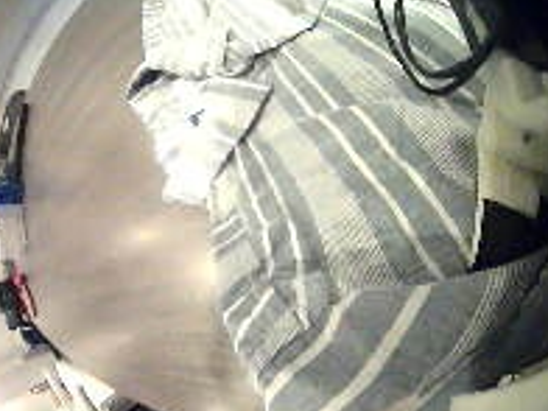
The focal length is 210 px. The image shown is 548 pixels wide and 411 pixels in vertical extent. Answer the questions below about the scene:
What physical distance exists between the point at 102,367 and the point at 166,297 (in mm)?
321

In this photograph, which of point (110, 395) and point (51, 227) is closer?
point (51, 227)

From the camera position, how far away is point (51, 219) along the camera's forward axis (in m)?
0.29

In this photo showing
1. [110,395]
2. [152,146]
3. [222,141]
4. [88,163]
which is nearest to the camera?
[222,141]

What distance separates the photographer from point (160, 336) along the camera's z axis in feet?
0.64

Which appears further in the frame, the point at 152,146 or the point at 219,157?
the point at 152,146

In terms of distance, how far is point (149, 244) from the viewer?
0.653ft

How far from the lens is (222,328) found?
0.17 meters

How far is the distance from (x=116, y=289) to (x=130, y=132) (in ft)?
0.69

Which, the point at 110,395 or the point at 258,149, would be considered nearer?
the point at 258,149

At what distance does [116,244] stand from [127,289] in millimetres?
61

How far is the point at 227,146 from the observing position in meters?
0.16

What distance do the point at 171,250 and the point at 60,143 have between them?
372mm

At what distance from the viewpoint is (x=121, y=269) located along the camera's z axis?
21.4 cm

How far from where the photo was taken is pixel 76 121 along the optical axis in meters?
0.26

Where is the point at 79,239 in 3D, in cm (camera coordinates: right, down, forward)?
(-31.3, 3.8, 24.8)

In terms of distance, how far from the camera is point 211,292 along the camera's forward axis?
17.6 centimetres

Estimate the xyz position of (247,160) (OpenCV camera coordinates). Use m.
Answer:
(-0.019, -0.034, 0.160)

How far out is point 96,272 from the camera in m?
0.23

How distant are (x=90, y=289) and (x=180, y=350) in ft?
0.67

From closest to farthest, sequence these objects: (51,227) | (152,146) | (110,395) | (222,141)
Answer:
(222,141) → (152,146) → (51,227) → (110,395)

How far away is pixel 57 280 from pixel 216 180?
48.2 cm

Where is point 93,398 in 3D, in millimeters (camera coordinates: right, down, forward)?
(-1453, 1530, 804)
